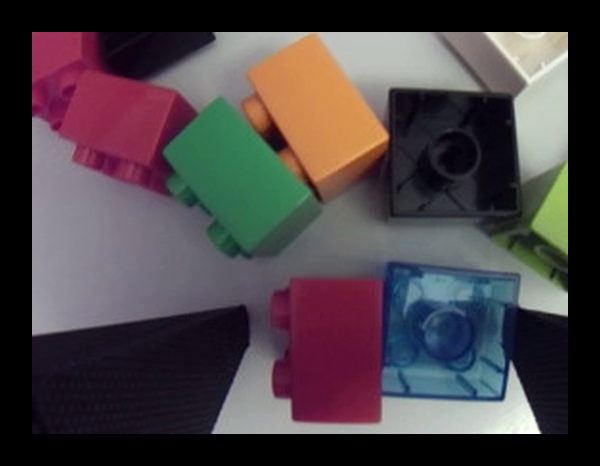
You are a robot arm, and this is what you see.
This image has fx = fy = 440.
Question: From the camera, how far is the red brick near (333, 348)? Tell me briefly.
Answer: Roughly 8.8 cm from the viewpoint.

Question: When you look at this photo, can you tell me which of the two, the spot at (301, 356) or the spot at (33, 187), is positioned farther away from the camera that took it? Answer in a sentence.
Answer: The spot at (33, 187) lies farther out.

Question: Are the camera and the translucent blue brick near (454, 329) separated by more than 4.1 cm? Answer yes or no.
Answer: Yes

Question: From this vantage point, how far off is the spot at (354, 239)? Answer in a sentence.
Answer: The spot at (354, 239) sits about 12.0 cm away.

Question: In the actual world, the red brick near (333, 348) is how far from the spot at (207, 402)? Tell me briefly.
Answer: Around 3.0 cm, point to point.

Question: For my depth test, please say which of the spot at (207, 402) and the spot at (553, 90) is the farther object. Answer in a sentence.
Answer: It's the spot at (553, 90).

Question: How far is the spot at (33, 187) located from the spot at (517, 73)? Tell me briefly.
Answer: approx 15.8 cm

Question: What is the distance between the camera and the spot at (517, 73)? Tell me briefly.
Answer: Roughly 9.6 cm from the viewpoint.

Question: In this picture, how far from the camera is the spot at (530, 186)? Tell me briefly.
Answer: Somewhere near 10.1 cm.

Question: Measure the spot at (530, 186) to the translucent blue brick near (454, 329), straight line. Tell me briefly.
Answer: About 4.3 cm apart.

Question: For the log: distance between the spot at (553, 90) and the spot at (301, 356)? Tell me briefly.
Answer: About 11.0 cm apart.

